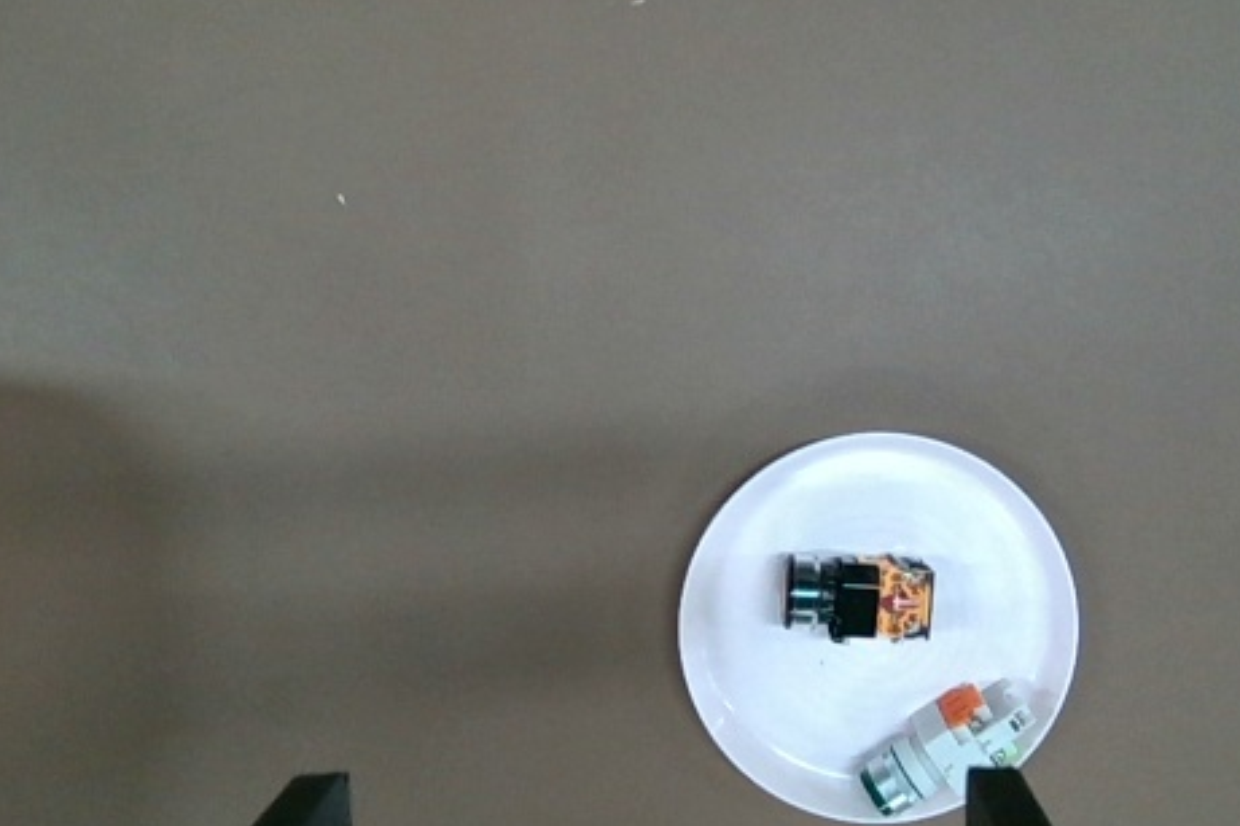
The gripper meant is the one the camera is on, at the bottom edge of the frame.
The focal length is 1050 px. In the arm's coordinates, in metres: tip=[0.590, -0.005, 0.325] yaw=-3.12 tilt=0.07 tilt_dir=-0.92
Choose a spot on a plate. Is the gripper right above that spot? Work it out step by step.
Plate: pixel (749, 628)
Where the gripper would land: (727, 500)
Error right in the image ≈ 0.010 m
Error up in the image ≈ -0.063 m
Image right, in the arm's axes = (cos(yaw), sin(yaw)) = (cos(-3.12), sin(-3.12)) = (-1.000, -0.022)
Image up, in the arm's axes = (-sin(yaw), cos(yaw)) = (0.022, -1.000)
Move = error right * image right + error up * image up = 0.010 * (-1.000, -0.022) + (-0.063) * (0.022, -1.000) = (-0.011, 0.063) m
New position = tip + move = (0.590, -0.005) + (-0.011, 0.063) = (0.579, 0.058) m
Distance to move = sqrt((-0.011)^2 + 0.063^2) = 0.064 m
Lined up (within 0.02 m)? 0.064 >= 0.02, so no
